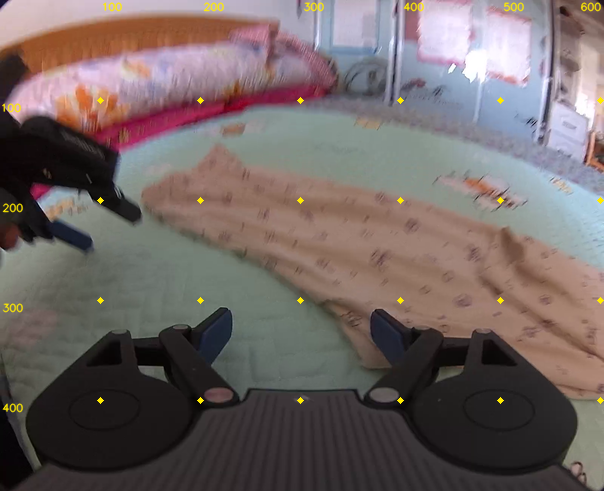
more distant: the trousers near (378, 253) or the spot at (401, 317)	trousers near (378, 253)
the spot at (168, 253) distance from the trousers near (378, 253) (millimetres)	180
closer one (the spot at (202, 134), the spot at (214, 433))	spot at (214, 433)
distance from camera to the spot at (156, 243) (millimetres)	245
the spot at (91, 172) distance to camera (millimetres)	141
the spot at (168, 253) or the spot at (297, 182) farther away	spot at (297, 182)
